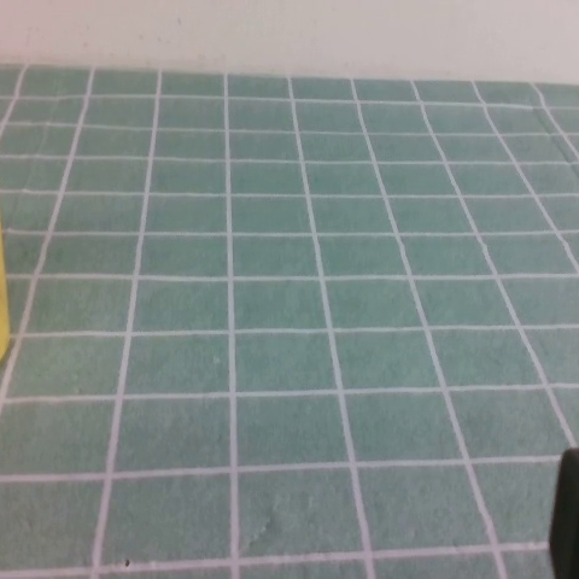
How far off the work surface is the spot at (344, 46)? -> 0.022 m
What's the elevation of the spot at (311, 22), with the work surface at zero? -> 0.039 m
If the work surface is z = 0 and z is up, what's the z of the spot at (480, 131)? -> 0.000 m
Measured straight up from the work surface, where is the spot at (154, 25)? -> 0.031 m
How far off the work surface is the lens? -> 0.249 m
